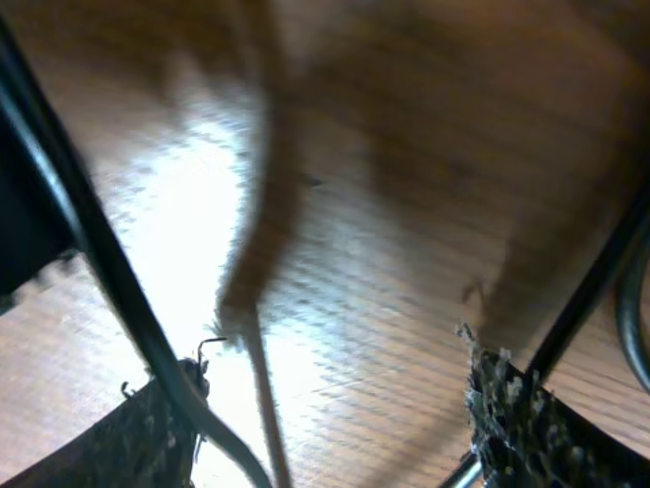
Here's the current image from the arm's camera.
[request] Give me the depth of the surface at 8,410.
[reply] approx. 12.6 cm
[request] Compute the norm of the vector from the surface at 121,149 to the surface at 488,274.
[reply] approx. 8.1 cm
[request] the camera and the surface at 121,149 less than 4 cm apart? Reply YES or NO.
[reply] NO
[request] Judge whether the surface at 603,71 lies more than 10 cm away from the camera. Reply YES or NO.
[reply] NO
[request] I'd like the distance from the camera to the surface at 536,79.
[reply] approx. 7.7 cm
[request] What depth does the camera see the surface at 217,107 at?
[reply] approx. 8.4 cm
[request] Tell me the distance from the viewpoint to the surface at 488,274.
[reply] approx. 9.5 cm
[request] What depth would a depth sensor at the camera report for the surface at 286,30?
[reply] approx. 7.7 cm
